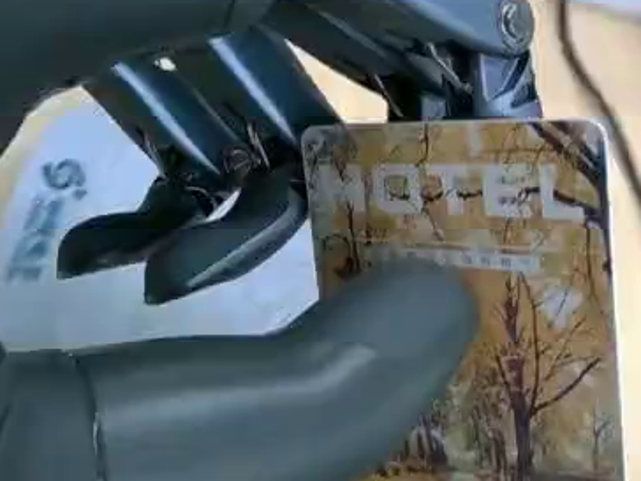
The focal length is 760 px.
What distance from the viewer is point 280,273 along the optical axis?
0.225 metres

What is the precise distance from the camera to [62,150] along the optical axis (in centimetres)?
21.9

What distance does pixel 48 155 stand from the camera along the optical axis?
8.53 inches

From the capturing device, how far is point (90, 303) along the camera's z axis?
203 mm

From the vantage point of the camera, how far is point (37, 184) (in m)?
0.212

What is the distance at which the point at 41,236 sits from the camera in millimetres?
206
